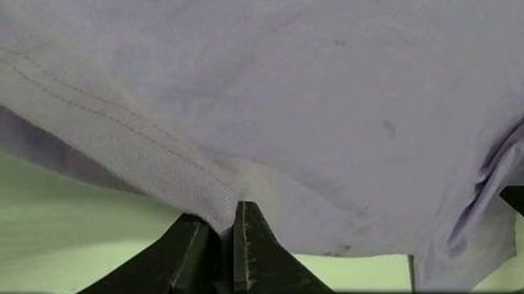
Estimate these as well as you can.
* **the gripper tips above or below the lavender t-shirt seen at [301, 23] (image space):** below
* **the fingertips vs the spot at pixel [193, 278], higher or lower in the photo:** higher
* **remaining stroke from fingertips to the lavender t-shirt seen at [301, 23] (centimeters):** 18.6
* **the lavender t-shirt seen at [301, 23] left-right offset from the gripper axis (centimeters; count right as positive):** 4.0
